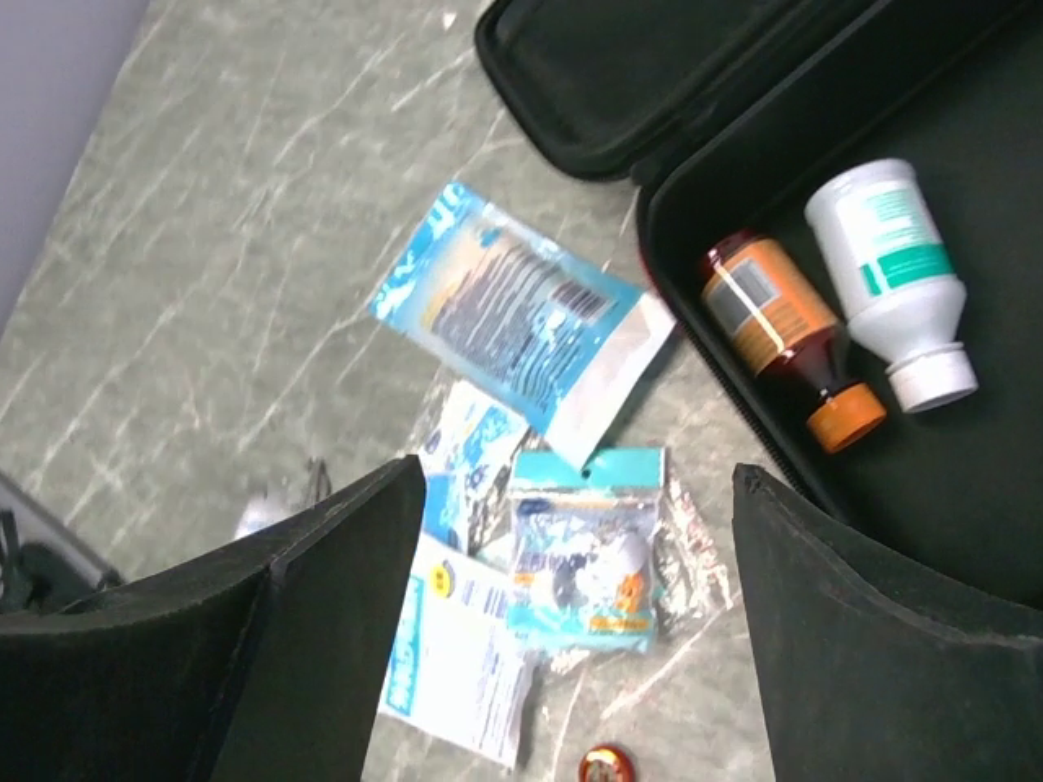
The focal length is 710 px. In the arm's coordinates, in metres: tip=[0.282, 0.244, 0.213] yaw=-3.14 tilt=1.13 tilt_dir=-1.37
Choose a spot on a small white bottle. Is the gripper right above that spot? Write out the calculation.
Small white bottle: pixel (900, 292)
Where the gripper would land: (759, 515)
Error right in the picture ≈ 0.068 m
Error up in the picture ≈ 0.083 m
Picture right, in the arm's axes = (cos(yaw), sin(yaw)) = (cos(-3.14), sin(-3.14)) = (-1.000, -0.002)
Picture up, in the arm's axes = (-sin(yaw), cos(yaw)) = (0.002, -1.000)
Move = error right × picture right + error up × picture up = 0.068 × (-1.000, -0.002) + 0.083 × (0.002, -1.000) = (-0.068, -0.083) m
Target = tip + move = (0.282, 0.244) + (-0.068, -0.083) = (0.214, 0.161) m
Distance to move = √((-0.068)² + (-0.083)²) = 0.107 m
Lined up (within 0.02 m)? 0.107 ≥ 0.02, so no
